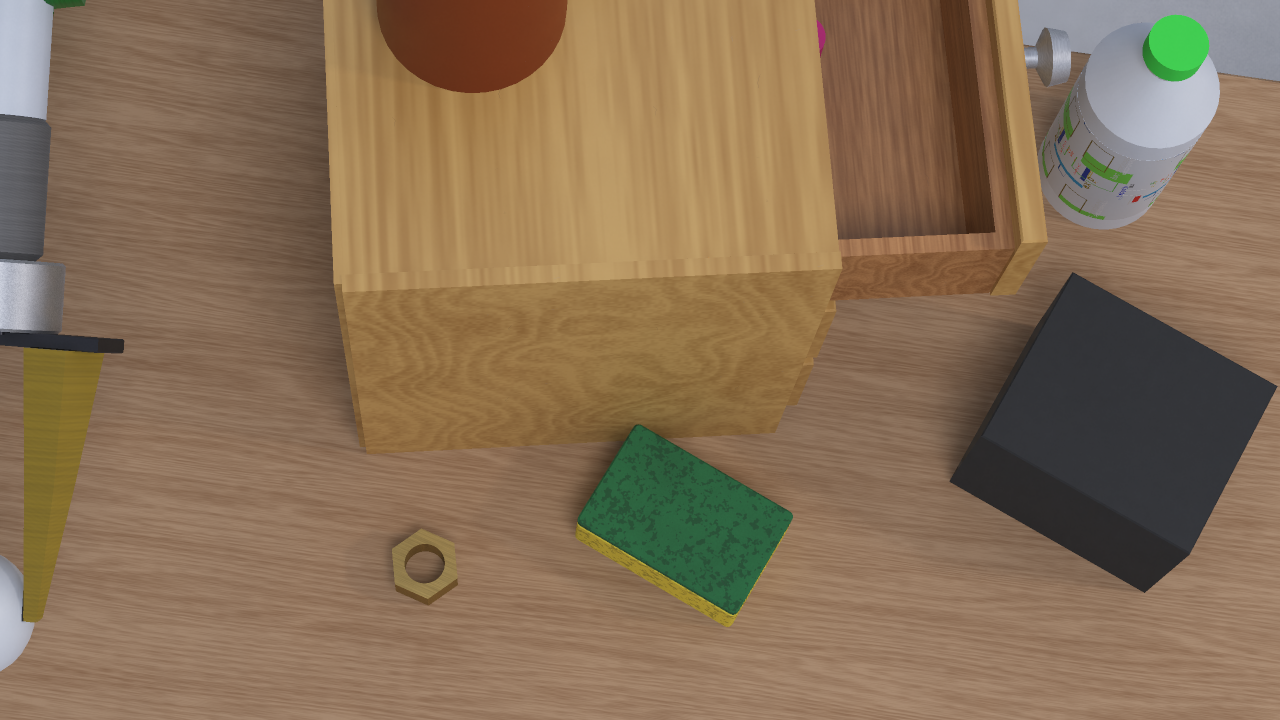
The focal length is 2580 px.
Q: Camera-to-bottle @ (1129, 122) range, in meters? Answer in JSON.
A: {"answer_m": 1.30}
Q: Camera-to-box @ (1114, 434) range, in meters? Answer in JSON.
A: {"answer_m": 1.28}
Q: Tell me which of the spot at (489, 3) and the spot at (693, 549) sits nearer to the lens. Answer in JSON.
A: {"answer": "spot at (489, 3)"}
